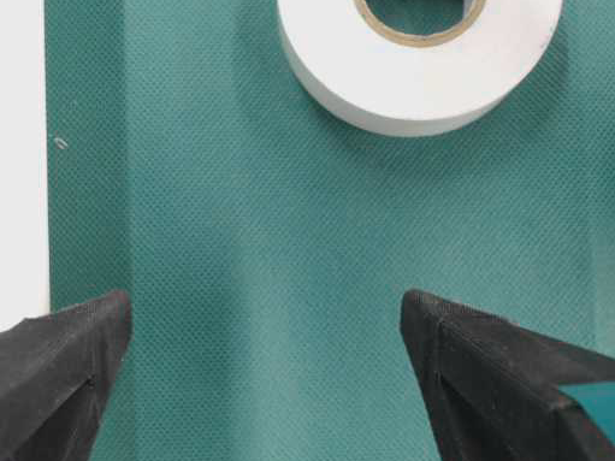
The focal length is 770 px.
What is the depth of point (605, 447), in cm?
8.8
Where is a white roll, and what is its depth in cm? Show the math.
Pixel: (390, 82)
Opposite edges: (291, 66), (534, 66)
Span in pixels = 534 - 291 = 243 px
Real span ≈ 6.4 cm
Depth = focal length * real span / span in pixels = 770 * 6.4 / 243 = 20.3 cm
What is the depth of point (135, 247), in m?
0.220
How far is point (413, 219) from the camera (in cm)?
21.7
